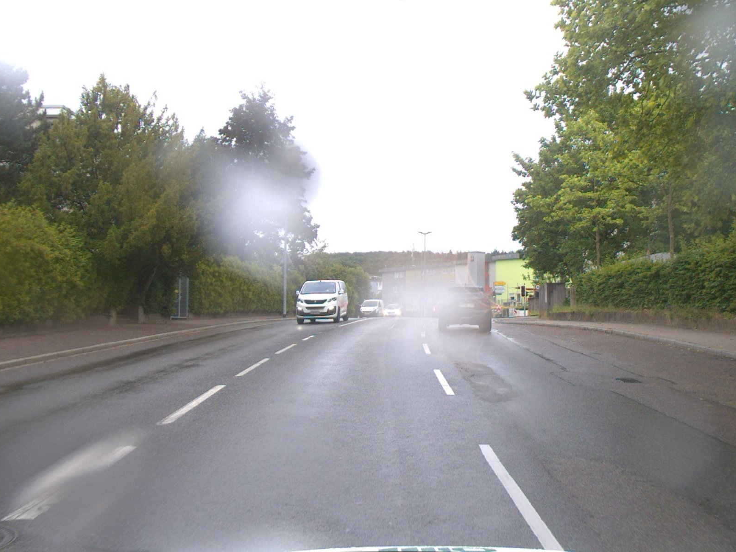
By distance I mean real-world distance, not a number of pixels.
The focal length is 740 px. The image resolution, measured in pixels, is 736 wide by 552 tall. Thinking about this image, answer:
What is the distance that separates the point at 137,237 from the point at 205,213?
3801 mm

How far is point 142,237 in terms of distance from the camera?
24.0 m

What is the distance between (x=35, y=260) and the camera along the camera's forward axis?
818 inches

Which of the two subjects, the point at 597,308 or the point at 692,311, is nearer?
the point at 692,311

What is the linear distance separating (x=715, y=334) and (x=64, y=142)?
20415mm

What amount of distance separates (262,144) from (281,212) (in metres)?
5.25

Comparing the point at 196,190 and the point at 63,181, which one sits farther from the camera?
the point at 196,190

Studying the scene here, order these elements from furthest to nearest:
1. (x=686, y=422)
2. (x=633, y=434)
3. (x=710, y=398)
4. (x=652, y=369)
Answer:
(x=652, y=369), (x=710, y=398), (x=686, y=422), (x=633, y=434)

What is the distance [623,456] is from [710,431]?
1786 mm

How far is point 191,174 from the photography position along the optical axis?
27.0m

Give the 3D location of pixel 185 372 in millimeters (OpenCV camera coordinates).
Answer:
(-3062, 1536, 12596)

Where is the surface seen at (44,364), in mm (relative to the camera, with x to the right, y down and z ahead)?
(-6142, 1602, 14395)

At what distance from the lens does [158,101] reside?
2792 cm

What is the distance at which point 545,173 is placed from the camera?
40.3 m

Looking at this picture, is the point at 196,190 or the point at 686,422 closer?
the point at 686,422

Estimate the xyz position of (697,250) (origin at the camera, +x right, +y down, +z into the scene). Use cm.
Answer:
(1065, -79, 2364)

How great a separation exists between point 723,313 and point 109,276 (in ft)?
65.3

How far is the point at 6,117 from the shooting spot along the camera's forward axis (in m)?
23.7

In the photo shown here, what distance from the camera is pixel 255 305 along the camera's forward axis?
45.2 meters

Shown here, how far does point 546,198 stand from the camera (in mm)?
38854

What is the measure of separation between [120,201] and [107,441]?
62.2ft

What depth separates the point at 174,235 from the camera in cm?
2566

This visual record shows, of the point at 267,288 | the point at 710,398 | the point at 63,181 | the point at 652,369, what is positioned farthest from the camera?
the point at 267,288
